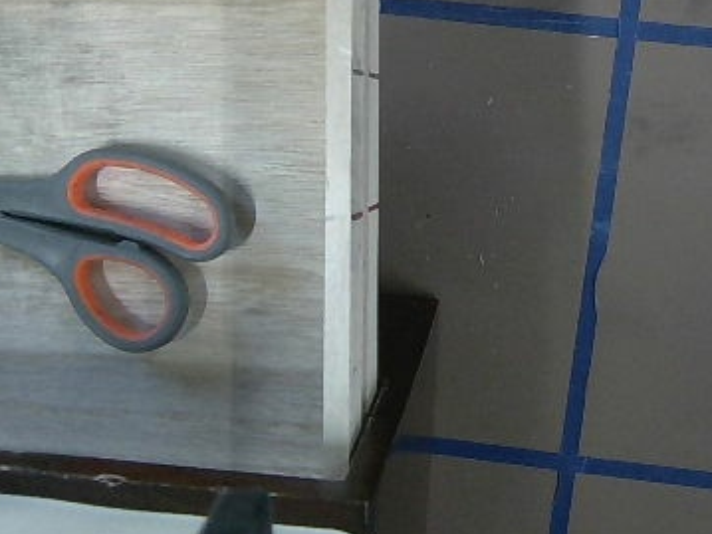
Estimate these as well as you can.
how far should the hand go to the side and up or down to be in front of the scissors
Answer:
16.2 cm to the left and 1.4 cm up, then it's aligned.
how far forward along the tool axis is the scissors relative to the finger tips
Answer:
Approx. 20.9 cm.
